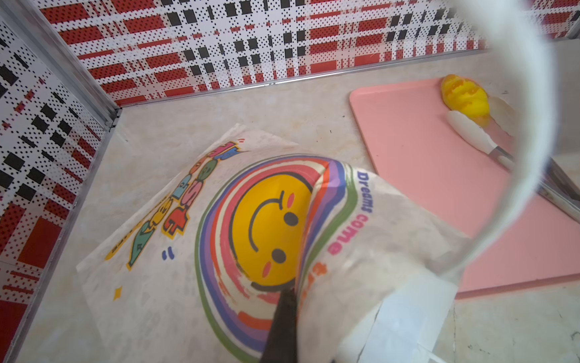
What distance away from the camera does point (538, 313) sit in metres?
0.25

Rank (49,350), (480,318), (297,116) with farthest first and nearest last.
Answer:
1. (297,116)
2. (49,350)
3. (480,318)

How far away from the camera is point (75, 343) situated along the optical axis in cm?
27.4

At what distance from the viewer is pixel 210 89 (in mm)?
560

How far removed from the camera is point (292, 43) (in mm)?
511

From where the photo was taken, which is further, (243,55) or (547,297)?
(243,55)

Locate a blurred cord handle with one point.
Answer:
[535,114]

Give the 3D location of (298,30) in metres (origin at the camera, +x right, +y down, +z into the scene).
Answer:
(0.020, -0.315, 0.490)

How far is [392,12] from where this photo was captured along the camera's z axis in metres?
0.49

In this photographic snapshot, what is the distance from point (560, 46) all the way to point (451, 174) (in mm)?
530

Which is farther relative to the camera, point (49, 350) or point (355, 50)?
point (355, 50)

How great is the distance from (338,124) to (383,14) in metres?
0.28

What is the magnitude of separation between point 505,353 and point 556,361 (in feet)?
0.16

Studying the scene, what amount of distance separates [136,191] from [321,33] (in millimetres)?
483

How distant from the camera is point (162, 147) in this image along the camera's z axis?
43.5cm

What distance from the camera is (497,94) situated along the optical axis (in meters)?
0.45

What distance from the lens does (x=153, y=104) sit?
50.9cm

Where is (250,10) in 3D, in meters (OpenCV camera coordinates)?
(-0.080, -0.324, 0.445)
